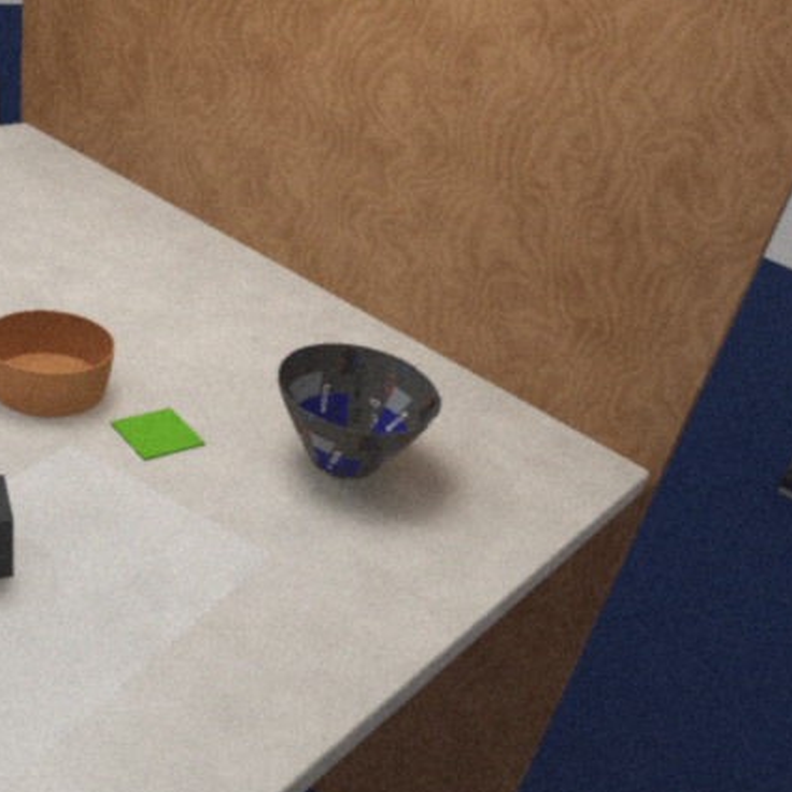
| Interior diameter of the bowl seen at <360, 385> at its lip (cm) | 16.2 centimetres |
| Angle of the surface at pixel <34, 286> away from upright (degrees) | 90° |
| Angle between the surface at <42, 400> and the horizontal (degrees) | 81° |
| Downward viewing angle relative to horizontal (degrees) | 30° |
